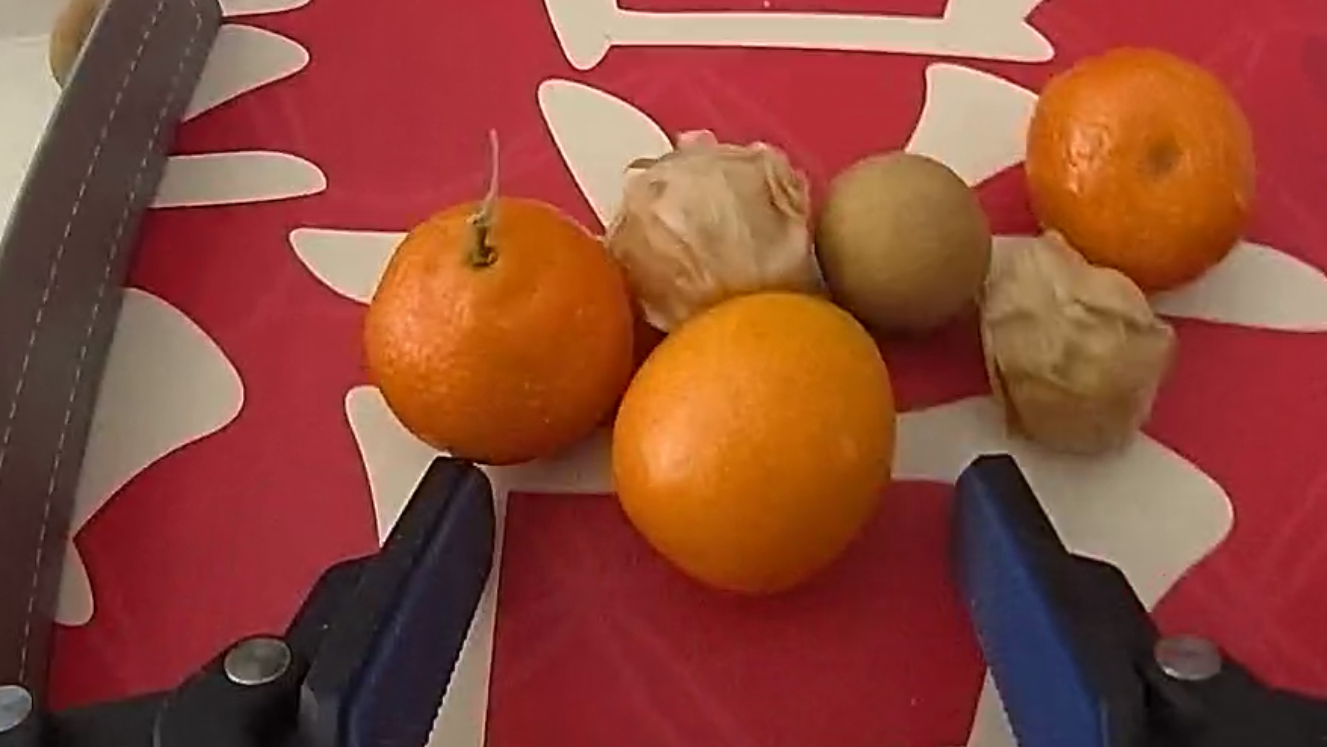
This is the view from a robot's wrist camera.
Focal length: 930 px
### To centre the brown kiwi in a zoomed-in view, which direction should the view window pan, right or left?
right

### If this photo were flipped vertically, which side would the brown kiwi be on, right or left?
right

